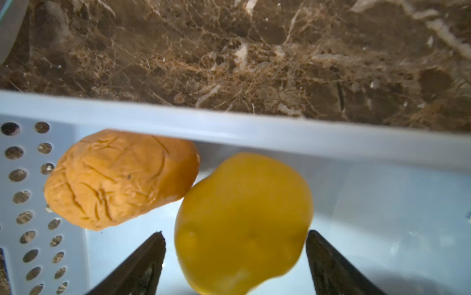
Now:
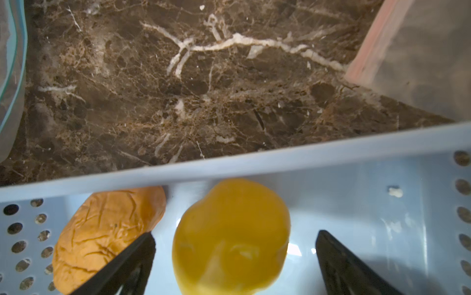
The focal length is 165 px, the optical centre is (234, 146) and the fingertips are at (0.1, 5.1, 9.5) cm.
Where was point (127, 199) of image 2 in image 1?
[159, 156]
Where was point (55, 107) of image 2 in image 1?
[73, 13]
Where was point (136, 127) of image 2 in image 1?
[178, 66]
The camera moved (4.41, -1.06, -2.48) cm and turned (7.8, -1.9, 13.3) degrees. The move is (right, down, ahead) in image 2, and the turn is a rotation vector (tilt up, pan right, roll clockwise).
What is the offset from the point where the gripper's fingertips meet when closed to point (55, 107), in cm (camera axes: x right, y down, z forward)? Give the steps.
In image 1: (73, 13)
Lens distortion: small, but non-square pixels can throw off triangulation
Estimated depth: about 16.7 cm
Right of the camera: about -18.2 cm
Down from the camera: about -3.7 cm
From the fingertips = (right, down, depth) - fingertips = (-18.2, -3.7, 16.7) - (0.1, 5.1, 9.5) = (-18.3, -8.8, 7.2) cm
Between the fingers? no
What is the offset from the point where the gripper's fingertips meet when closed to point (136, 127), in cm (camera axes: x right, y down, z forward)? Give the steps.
In image 1: (178, 66)
Lens distortion: small
Without the rotation = (178, 66) rotated by (-7.8, 1.9, -13.3) degrees = (173, 106)
Disparity in x = 173 - 136 = 37 px
Pixels from centre = 173 - 234 = -61 px
Depth = (focal length * move right - pixels from centre * move ahead) / disparity = (165 * 4.41 - (-61) * (-2.48)) / 37 = (727.65 - 151.28) / 37 = 576.37 / 37 = 15.6 cm
Right of the camera = (x - centre x) * depth / focal length = (136 - 234) * 15.6 / 165 = -9.3 cm
Down from the camera = (y - centre y) * depth / focal length = (127 - 146) * 15.6 / 165 = -1.8 cm
From the fingertips = (right, down, depth) - fingertips = (-9.3, -1.8, 15.6) - (0.1, 5.1, 9.5) = (-9.4, -6.9, 6.1) cm
Between the fingers? no
